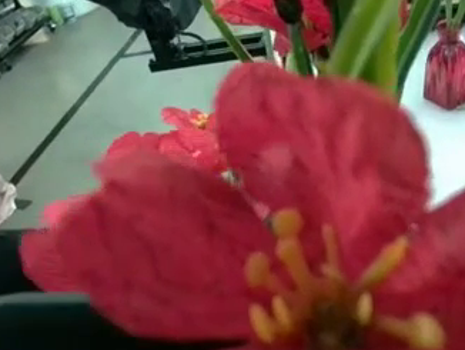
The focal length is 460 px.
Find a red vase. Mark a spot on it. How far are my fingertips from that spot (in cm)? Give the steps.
Where the fingertips would meet: pixel (325, 195), depth ≈ 10.9 cm
Red vase: pixel (451, 63), depth ≈ 60.2 cm
Forward = object depth - fingertip depth = 60.2 - 10.9 = 49.3 cm
Right of the fingertips ≈ 21.2 cm
Down from the fingertips ≈ -8.8 cm
Distance = √(forward² + right² + down²) = √(49.3² + 21.2² + (-8.8)²) = 54.4 cm
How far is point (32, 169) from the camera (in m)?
2.33
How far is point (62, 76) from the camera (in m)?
3.37
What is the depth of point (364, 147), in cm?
6.9
